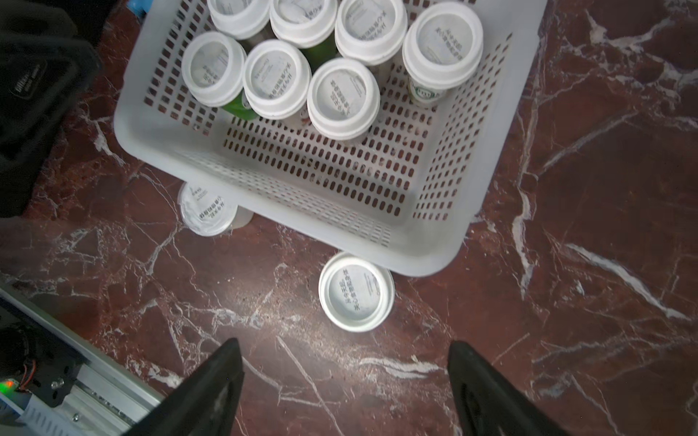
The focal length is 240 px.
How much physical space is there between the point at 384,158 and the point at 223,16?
0.22 m

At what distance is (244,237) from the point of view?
0.33m

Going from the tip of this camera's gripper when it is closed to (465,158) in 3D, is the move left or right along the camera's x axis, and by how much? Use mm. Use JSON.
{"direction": "right", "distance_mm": 106}

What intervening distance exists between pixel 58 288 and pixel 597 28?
790 mm

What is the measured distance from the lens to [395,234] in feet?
0.85

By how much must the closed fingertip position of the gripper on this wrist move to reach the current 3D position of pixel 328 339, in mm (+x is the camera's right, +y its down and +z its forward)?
(-18, 94, 209)

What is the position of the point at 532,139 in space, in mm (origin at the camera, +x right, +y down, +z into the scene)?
(222, -82, 287)

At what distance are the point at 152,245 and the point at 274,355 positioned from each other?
22.7 cm

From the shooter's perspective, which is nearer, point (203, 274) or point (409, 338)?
point (409, 338)

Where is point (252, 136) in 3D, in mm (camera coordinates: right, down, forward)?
(-122, -98, 331)

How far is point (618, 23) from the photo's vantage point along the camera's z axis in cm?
28.2

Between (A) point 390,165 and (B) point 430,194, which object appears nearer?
(B) point 430,194

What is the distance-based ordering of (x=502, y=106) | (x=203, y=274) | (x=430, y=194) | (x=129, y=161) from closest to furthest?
(x=502, y=106) → (x=430, y=194) → (x=203, y=274) → (x=129, y=161)

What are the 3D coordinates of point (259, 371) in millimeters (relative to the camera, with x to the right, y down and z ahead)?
(-107, 188, 314)

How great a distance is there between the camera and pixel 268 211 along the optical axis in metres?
0.21

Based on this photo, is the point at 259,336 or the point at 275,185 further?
the point at 259,336

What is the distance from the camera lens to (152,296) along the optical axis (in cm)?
34.3

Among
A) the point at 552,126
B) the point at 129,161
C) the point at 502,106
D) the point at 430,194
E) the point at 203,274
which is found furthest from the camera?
the point at 129,161

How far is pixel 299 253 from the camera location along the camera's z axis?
1.042 feet

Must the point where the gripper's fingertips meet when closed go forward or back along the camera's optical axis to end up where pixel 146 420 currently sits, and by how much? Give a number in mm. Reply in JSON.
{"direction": "back", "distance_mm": 35}

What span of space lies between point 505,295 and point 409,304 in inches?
4.26

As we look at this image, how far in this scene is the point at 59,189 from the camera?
0.38m

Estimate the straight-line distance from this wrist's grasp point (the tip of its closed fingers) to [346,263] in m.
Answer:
0.14

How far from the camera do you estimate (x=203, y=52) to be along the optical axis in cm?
26.7

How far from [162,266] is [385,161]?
33.6 cm

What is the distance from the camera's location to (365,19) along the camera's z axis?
0.24m

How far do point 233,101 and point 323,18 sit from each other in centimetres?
12.6
